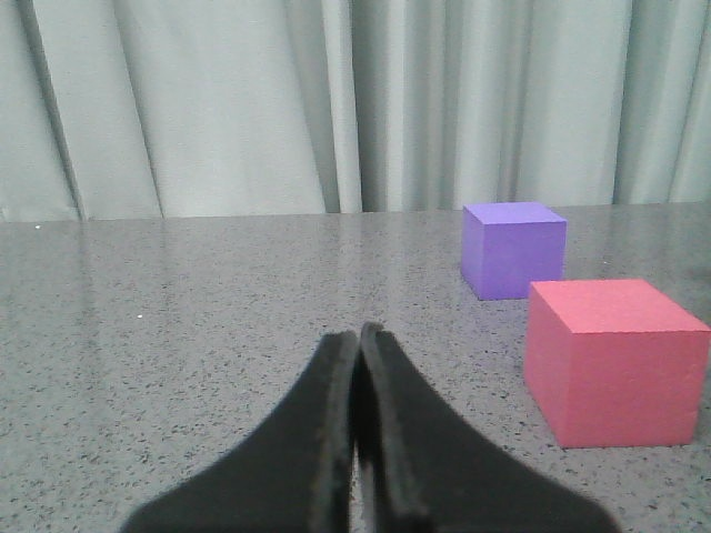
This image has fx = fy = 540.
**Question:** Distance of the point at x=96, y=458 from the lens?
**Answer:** 0.253 meters

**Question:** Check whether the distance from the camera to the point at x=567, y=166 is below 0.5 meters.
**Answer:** No

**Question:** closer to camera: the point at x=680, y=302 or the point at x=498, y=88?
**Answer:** The point at x=680, y=302

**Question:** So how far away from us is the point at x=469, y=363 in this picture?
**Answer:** 0.323 meters

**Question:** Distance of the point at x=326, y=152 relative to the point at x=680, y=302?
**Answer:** 0.412 meters

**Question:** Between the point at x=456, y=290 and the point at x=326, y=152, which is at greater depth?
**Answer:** The point at x=326, y=152

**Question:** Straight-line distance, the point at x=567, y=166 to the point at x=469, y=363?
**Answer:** 0.424 meters

